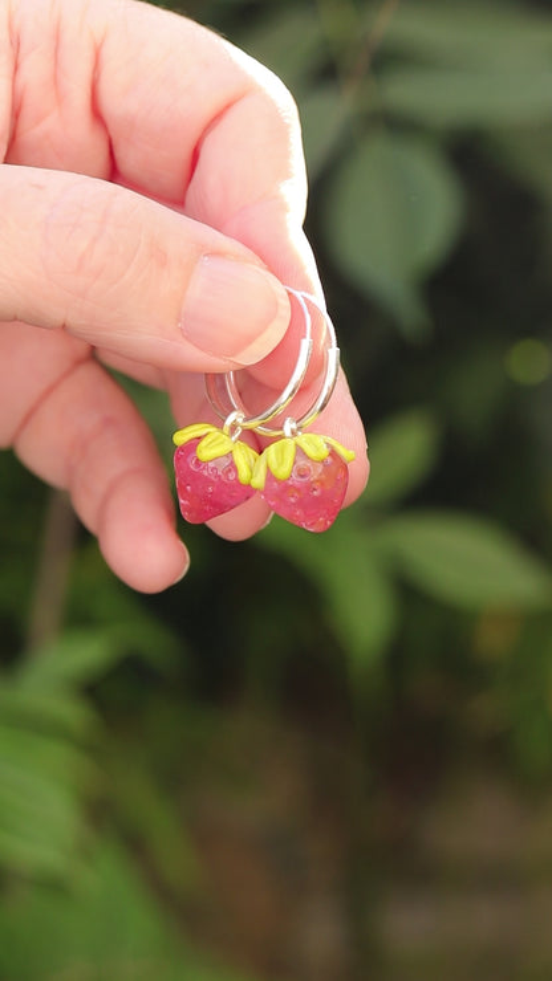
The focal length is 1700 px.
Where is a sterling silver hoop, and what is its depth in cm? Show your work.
Pixel: (291, 389)
Edge pixels: (228, 431), (335, 332)
Span in pixels = sqrt((335 - 228)^2 + (431 - 332)^2) = 146 px
Real span: about 2.0 cm
Depth = focal length * real span / span in pixels = 1700 * 2.0 / 146 = 23.3 cm
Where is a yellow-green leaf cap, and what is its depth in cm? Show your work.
Pixel: (287, 455)
Edge pixels: (254, 469), (340, 443)
Span in pixels = sqrt((340 - 254)^2 + (469 - 443)^2) = 90 px
Real span: about 1.2 cm
Depth = focal length * real span / span in pixels = 1700 * 1.2 / 90 = 22.7 cm
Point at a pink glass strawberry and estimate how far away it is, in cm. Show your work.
Pixel: (304, 479)
Edge pixels: (267, 447), (339, 512)
Span in pixels = sqrt((339 - 267)^2 + (512 - 447)^2) = 97 px
Real span: about 1.3 cm
Depth = focal length * real span / span in pixels = 1700 * 1.3 / 97 = 22.8 cm
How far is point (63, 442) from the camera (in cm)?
27.3
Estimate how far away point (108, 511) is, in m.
0.259
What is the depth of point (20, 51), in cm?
25.2
